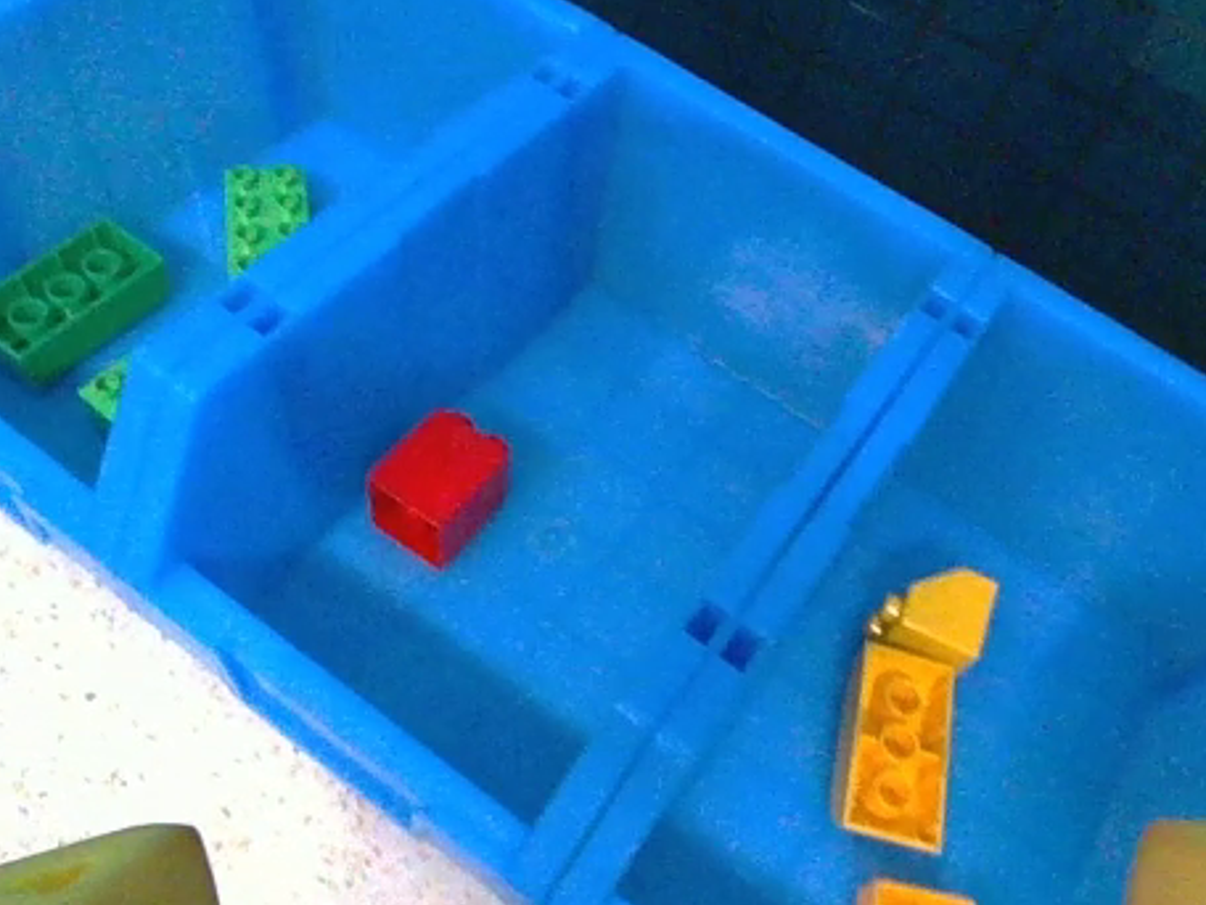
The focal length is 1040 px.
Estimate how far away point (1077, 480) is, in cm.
36.5
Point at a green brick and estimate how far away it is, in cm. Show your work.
Location: (96, 284)
Edges: (41, 258), (102, 348)
Span in the image = sqrt((102 - 41)^2 + (348 - 258)^2) = 109 px
True span ≈ 4.0 cm
Depth = focal length * true span / span in the image = 1040 * 4.0 / 109 = 38.2 cm
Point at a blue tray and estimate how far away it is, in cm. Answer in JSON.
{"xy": [784, 400], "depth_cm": 42.4}
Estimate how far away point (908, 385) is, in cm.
30.5
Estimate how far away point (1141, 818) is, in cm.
33.1
